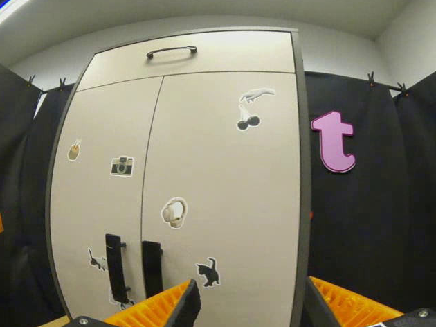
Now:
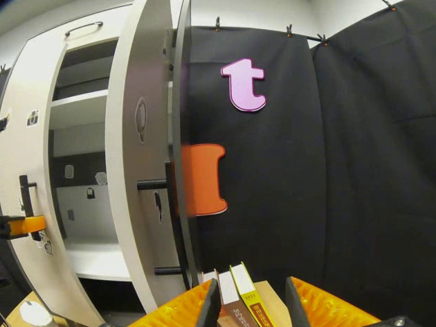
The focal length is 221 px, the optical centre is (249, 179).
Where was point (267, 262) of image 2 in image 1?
hidden
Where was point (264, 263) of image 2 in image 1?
hidden
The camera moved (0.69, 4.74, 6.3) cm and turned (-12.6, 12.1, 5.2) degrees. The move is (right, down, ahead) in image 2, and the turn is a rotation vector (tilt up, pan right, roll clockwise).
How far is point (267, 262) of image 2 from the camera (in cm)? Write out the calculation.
In image 1: hidden, so can't triangulate
Depth by eye ≈ 48.1 cm
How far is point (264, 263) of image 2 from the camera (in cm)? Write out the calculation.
In image 1: hidden, so can't triangulate
Depth by eye ≈ 47.9 cm
